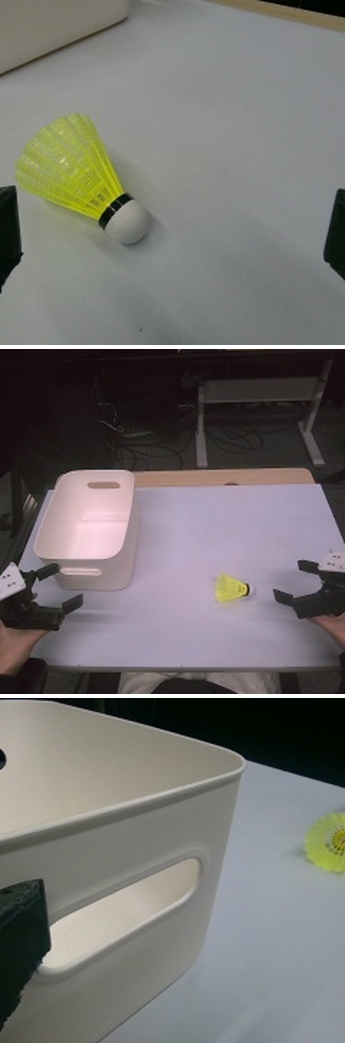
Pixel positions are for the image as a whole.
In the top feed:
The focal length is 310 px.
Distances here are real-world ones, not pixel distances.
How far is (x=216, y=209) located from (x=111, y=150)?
98mm

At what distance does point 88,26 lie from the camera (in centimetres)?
39.1

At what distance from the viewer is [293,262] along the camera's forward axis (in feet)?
0.580

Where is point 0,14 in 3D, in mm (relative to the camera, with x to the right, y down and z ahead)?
(-179, -165, 307)

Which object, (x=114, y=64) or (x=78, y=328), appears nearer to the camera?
(x=78, y=328)

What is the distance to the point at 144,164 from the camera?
23.5 centimetres

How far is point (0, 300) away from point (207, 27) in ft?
1.226

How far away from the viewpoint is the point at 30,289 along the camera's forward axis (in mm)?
170

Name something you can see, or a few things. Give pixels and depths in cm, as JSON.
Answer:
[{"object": "shuttlecock", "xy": [81, 179], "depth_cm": 17.9}]

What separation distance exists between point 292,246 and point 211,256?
0.149 feet

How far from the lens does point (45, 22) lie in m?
0.345

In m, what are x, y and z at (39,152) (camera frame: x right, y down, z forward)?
(-0.077, -0.011, 0.174)

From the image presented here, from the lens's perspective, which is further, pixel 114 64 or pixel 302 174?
pixel 114 64

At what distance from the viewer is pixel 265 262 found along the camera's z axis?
0.582ft

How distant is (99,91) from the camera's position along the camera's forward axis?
0.311 m

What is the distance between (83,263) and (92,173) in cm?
5.4

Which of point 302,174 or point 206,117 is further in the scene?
point 206,117

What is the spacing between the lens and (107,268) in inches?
7.01
